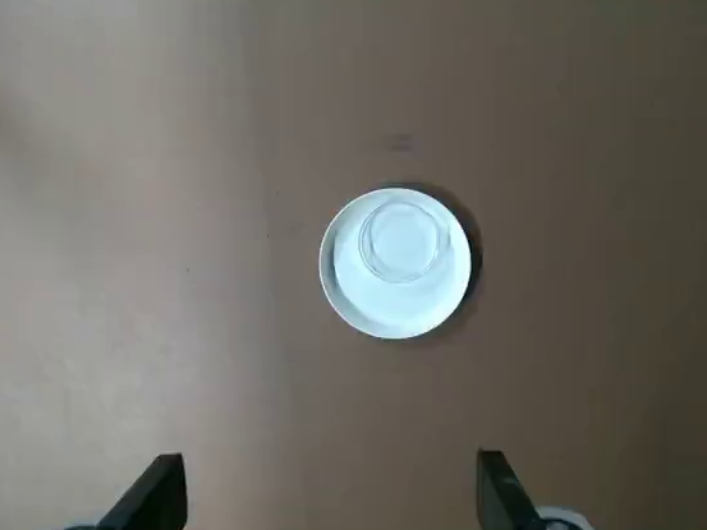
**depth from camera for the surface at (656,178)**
58.6 centimeters

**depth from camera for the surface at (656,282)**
59.7 centimeters

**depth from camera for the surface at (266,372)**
64.9 centimeters

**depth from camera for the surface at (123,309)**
65.5 centimeters

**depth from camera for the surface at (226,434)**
66.2 centimeters

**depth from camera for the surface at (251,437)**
65.9 centimeters

